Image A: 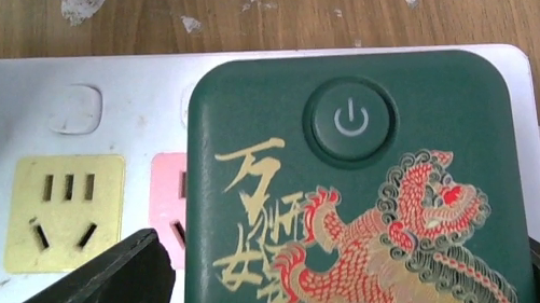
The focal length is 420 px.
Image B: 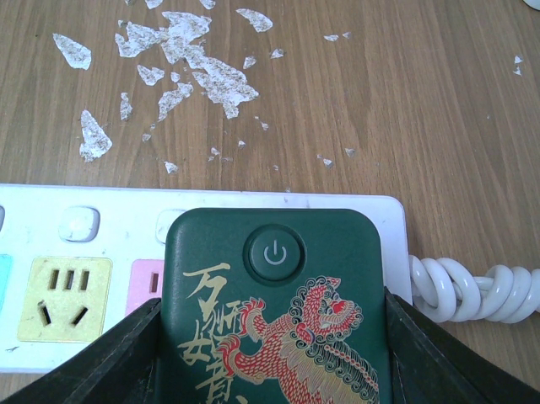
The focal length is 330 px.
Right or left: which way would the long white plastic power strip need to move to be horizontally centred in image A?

right

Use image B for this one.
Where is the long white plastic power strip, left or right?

left

